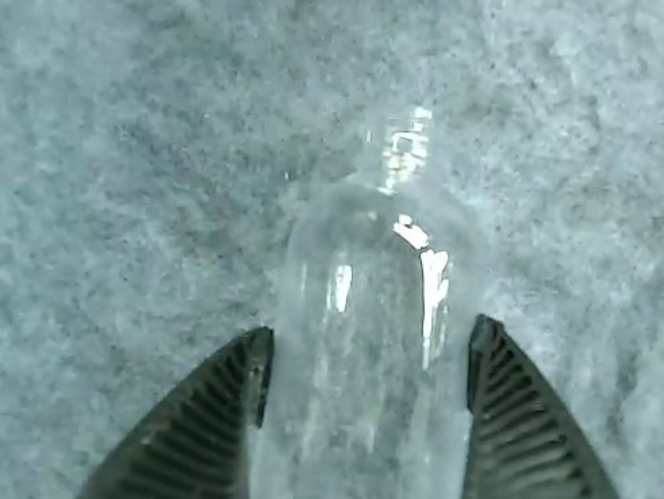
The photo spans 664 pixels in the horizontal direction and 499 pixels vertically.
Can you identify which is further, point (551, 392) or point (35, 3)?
point (35, 3)

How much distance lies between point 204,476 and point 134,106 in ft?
0.306

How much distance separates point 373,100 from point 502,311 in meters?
0.061

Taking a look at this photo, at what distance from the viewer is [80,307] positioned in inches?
5.73

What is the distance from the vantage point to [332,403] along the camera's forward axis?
0.445 feet

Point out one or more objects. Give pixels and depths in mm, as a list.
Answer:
- bare bottle (380, 244): 136 mm

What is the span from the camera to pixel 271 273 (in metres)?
0.145

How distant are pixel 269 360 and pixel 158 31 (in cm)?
8.5

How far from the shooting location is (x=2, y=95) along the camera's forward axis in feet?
0.487

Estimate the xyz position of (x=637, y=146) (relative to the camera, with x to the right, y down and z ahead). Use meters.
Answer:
(0.078, -0.026, 0.149)

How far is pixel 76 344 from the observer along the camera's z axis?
14.5 centimetres

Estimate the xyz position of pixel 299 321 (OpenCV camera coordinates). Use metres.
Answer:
(-0.007, 0.016, 0.137)

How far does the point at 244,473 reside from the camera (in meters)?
0.093

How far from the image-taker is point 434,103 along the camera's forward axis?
150 millimetres

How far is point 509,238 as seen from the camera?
0.147 meters

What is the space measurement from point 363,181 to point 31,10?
8.9 centimetres
